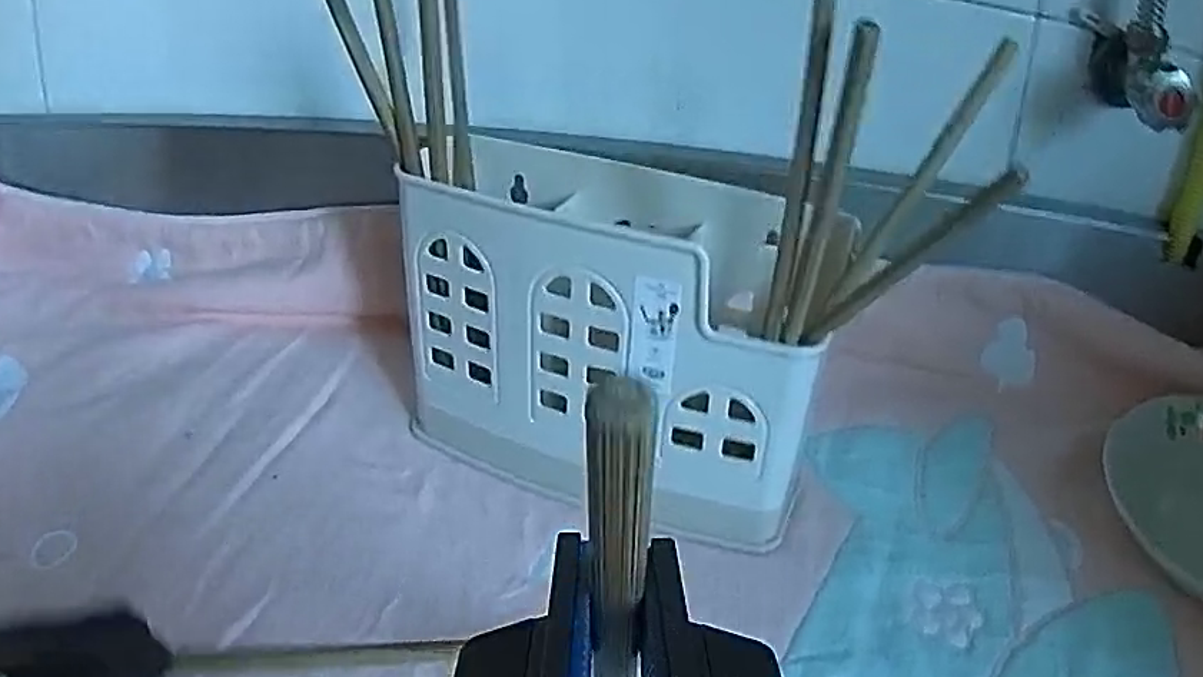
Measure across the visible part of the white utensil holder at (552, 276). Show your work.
True size ≈ 15.4 cm
Edges: (563, 497), (631, 165)
Size in the image = √((631 − 563)² + (497 − 165)²) = 339 px
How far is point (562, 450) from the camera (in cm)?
39.5
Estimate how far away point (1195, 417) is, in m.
0.44
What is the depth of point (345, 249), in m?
0.51
